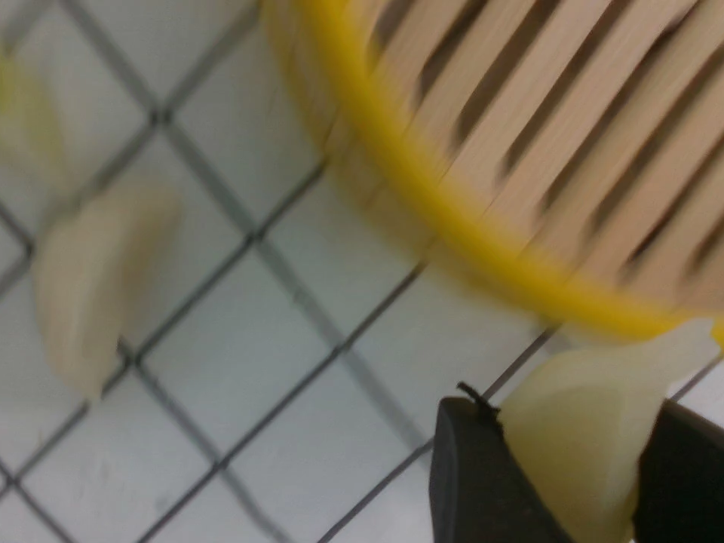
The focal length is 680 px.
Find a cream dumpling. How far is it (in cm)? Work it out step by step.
Location: (96, 286)
Opposite edges: (51, 367), (134, 176)
Span in pixels = √((134 − 51)² + (367 − 176)²) = 208 px
Physical span ≈ 5.9 cm
Depth = focal length × physical span / span in pixels = 680 × 5.9 / 208 = 19.3 cm
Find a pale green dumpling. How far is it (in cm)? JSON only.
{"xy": [587, 446], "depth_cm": 11.0}
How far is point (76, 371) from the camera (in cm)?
19.2
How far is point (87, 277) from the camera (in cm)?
17.8
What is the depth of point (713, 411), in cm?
20.2
